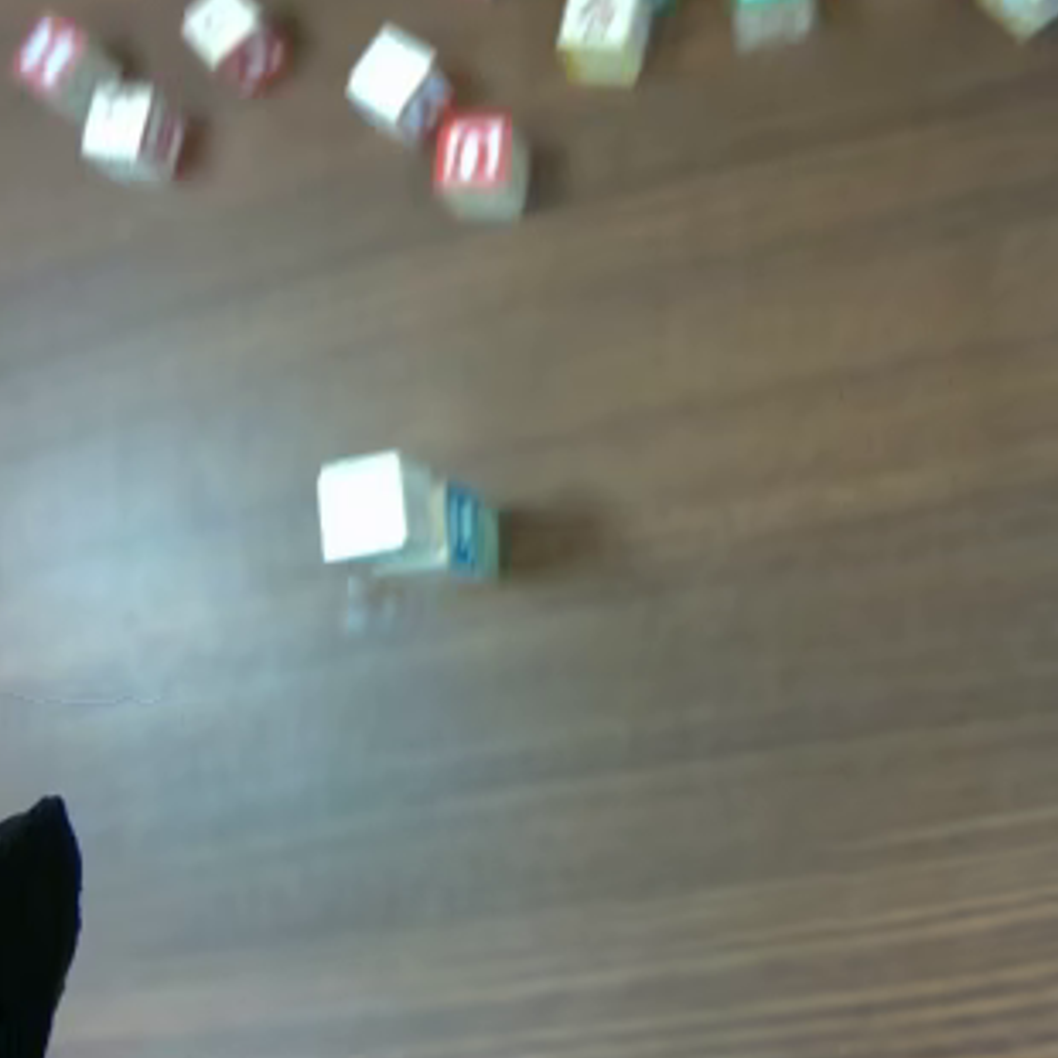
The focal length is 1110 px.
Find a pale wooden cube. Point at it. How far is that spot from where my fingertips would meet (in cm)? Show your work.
Where the fingertips would meet: pixel (608, 872), depth ≈ 9.5 cm
Pale wooden cube: pixel (397, 87), depth ≈ 47.3 cm
Forward = object depth - fingertip depth = 47.3 - 9.5 = 37.8 cm
Right of the fingertips ≈ -9.1 cm
Down from the fingertips ≈ -19.7 cm
Total distance = √(forward² + right² + down²) = √(37.8² + (-9.1)² + (-19.7)²) = 43.6 cm
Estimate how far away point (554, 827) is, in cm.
42.4
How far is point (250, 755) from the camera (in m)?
0.456
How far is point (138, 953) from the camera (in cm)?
44.9
